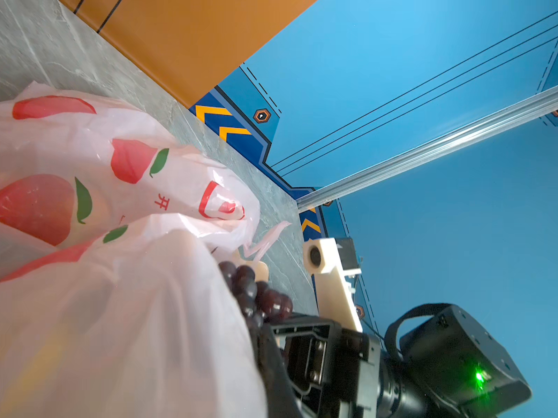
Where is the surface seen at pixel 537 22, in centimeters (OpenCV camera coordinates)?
(53.5, -36.4, 53.1)

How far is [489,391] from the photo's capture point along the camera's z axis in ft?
0.641

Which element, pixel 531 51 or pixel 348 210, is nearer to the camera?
pixel 531 51

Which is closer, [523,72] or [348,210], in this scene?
[523,72]

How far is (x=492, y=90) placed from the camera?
0.669 meters

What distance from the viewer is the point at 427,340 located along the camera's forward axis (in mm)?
223

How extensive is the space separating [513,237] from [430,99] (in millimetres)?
405

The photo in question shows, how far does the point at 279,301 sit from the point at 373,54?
0.549 meters

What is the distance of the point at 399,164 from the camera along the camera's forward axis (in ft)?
2.771

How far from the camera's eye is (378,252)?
819 millimetres

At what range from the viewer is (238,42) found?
0.447 meters

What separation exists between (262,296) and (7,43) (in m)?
0.402

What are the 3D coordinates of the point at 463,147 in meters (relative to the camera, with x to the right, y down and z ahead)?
(0.581, -0.185, 0.793)

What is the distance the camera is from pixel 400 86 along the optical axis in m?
0.607

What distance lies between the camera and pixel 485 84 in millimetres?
647

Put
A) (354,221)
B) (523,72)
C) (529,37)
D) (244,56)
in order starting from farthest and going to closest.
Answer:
(354,221)
(523,72)
(529,37)
(244,56)

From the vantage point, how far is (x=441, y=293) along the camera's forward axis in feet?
2.319

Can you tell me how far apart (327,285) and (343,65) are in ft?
1.576

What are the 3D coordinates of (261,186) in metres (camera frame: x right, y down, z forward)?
(-0.059, -0.064, 0.717)

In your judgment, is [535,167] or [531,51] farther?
[535,167]

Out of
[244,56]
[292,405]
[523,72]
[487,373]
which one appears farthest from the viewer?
[523,72]

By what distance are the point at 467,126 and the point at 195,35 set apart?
0.810 m

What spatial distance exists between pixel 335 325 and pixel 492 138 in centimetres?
86.8
